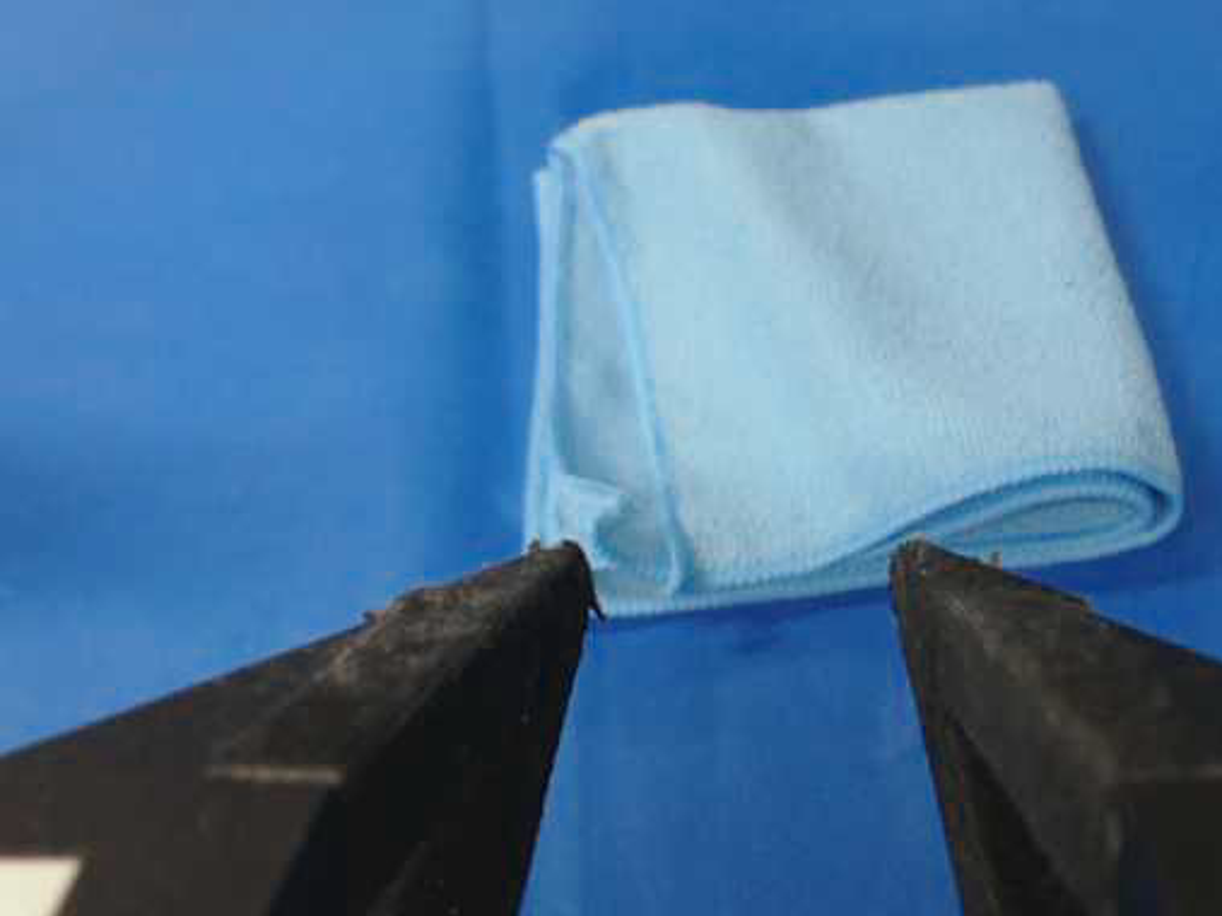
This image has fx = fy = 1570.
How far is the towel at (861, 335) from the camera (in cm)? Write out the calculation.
Real size ≈ 14.6 cm
Edges: (537, 373), (1128, 305)
Size in the image = √((1128 - 537)² + (373 - 305)²) = 595 px
Depth = focal length × real size / size in the image = 1570 × 14.6 / 595 = 38.5 cm
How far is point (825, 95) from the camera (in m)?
0.467
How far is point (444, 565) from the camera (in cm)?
37.8
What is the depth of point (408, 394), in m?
0.413
